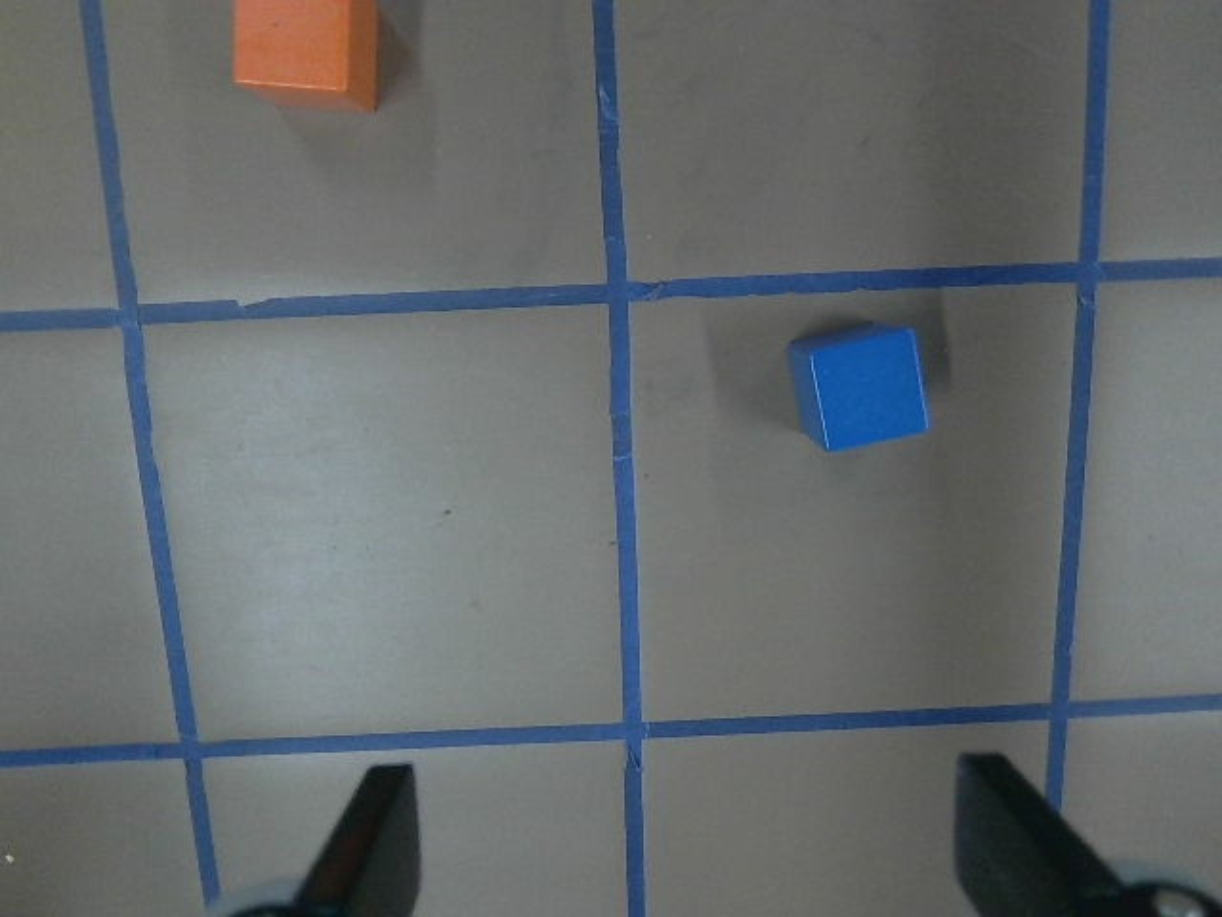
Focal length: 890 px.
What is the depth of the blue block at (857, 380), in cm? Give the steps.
Physical size: about 5.4 cm
Edges: (848, 330), (870, 442)
Apparent size = sqrt((870 - 848)^2 + (442 - 330)^2) = 114 px
Distance from the camera = focal length * physical size / apparent size = 890 * 5.4 / 114 = 42.2 cm
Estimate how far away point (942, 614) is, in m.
0.484
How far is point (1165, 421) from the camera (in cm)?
46.4
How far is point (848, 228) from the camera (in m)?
0.443
